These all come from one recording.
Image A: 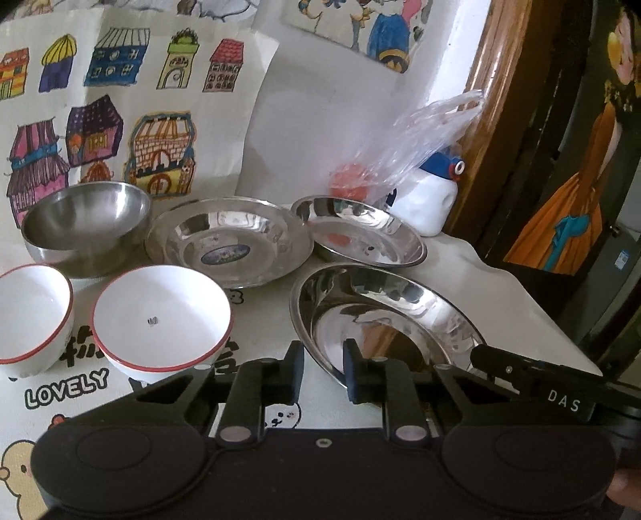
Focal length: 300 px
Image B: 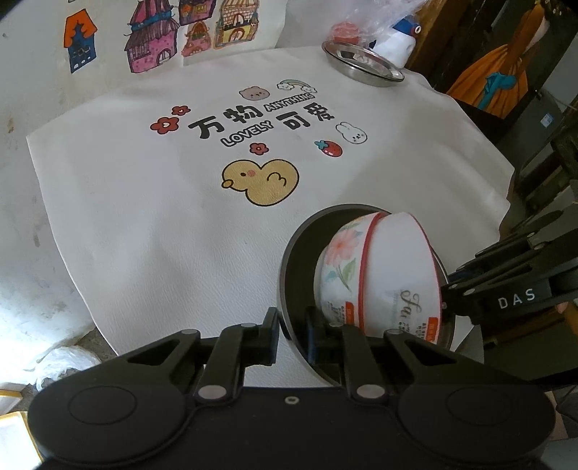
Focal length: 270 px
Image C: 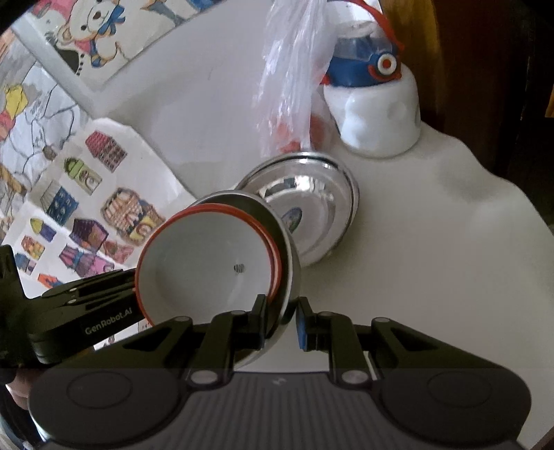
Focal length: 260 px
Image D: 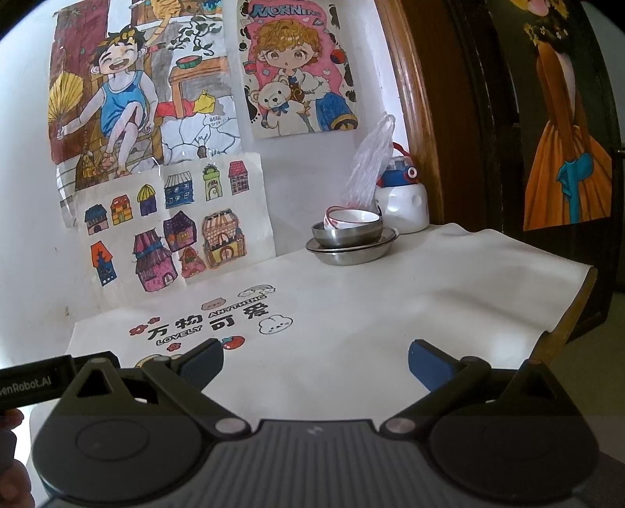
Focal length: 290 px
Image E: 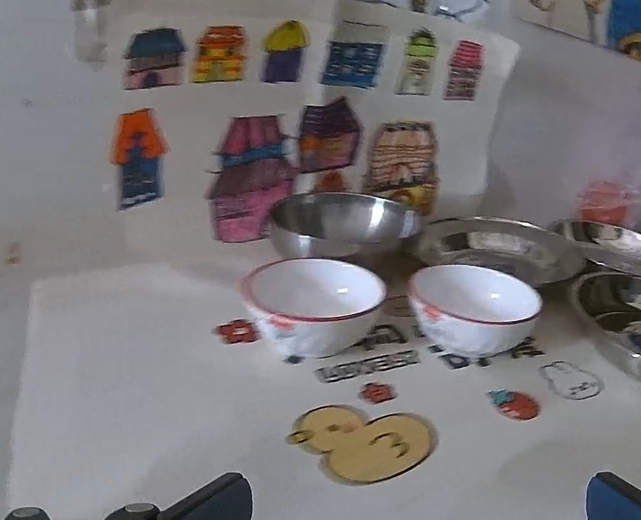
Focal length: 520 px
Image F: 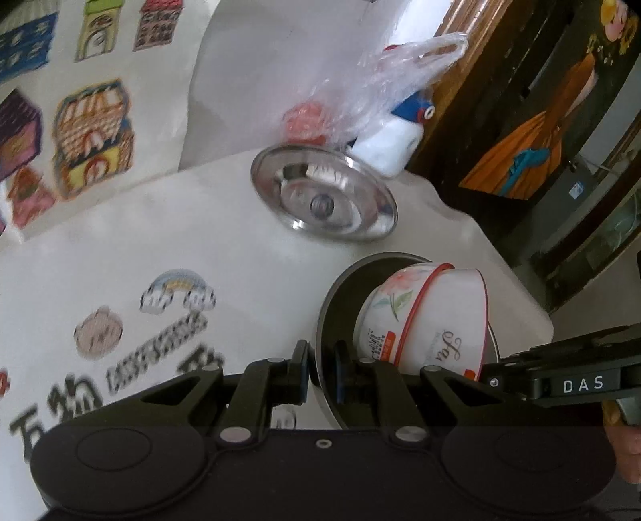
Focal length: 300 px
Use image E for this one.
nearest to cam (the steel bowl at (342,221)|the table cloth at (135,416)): the table cloth
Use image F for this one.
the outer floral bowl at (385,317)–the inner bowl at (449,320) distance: 0.028 m
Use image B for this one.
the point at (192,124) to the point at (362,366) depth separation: 0.188 m
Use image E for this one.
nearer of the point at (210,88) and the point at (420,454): the point at (420,454)
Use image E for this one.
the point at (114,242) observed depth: 0.433 m
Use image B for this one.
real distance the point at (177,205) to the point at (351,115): 0.270 m
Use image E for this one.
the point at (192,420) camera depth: 0.262 m
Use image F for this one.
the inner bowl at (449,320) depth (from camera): 0.114 m
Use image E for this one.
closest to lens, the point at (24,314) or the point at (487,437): the point at (487,437)
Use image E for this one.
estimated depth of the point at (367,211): 0.460 m
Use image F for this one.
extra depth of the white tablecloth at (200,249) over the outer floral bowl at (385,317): 0.123 m
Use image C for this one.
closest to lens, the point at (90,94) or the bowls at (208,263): the bowls at (208,263)
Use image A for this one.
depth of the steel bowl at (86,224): 0.210 m
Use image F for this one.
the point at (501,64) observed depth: 0.418 m
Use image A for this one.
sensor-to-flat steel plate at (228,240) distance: 0.301 m
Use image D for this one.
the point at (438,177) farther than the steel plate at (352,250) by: 0.135 m
